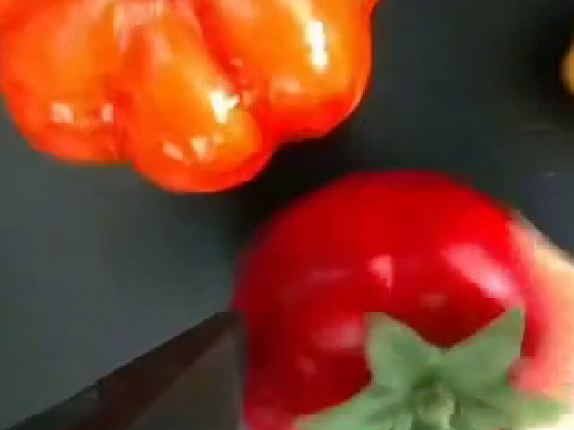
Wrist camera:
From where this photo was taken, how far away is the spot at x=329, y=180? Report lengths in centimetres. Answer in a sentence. The picture puts the spot at x=329, y=180 at a depth of 15.8 cm.
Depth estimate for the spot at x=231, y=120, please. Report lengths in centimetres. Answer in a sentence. From the viewpoint of this photo, the spot at x=231, y=120 is 9.9 cm away.
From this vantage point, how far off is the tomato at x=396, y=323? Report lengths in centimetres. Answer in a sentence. By my estimate, the tomato at x=396, y=323 is 9.7 cm from the camera.
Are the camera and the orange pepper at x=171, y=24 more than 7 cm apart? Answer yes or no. Yes.
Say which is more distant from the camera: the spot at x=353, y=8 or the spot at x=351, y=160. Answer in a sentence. In terms of distance to the camera, between the spot at x=353, y=8 and the spot at x=351, y=160 the larger belongs to the spot at x=351, y=160.
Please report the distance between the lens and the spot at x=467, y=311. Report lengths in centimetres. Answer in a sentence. The distance from the camera to the spot at x=467, y=311 is 10.4 cm.
